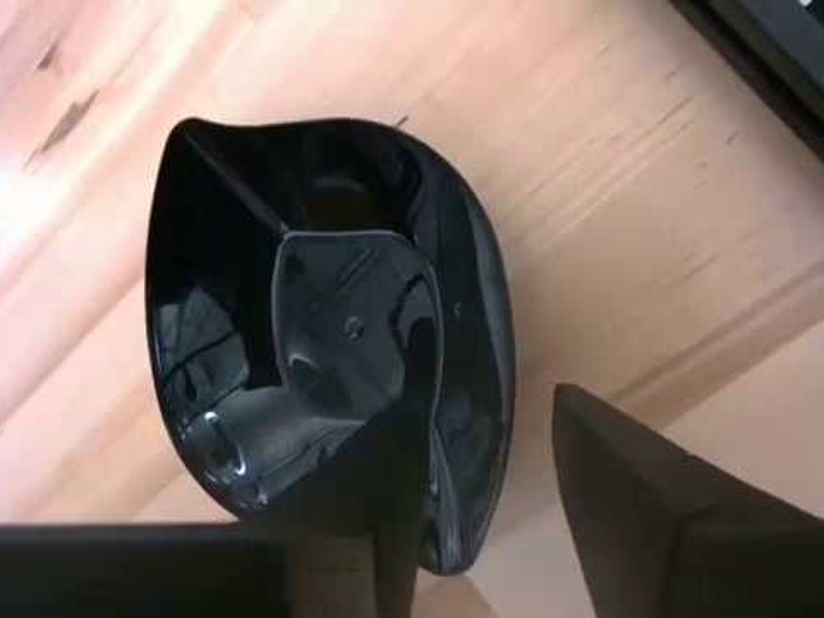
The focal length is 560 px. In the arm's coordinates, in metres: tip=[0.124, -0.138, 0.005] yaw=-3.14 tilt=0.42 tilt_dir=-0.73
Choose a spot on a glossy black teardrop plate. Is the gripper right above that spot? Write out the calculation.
Glossy black teardrop plate: pixel (327, 251)
Spot straight below the gripper: (495, 408)
Gap right in the picture ≈ -0.041 m
Gap up in the picture ≈ 0.031 m
Picture right, in the arm's axes = (cos(yaw), sin(yaw)) = (cos(-3.14), sin(-3.14)) = (-1.000, -0.002)
Picture up, in the arm's axes = (-sin(yaw), cos(yaw)) = (0.002, -1.000)
Move = gap right × picture right + gap up × picture up = -0.041 × (-1.000, -0.002) + 0.031 × (0.002, -1.000) = (0.041, -0.031) m
Target = tip + move = (0.124, -0.138) + (0.041, -0.031) = (0.165, -0.169) m
Distance to move = √(0.041² + (-0.031)²) = 0.051 m
Lined up (within 0.02 m)? 0.051 ≥ 0.02, so no
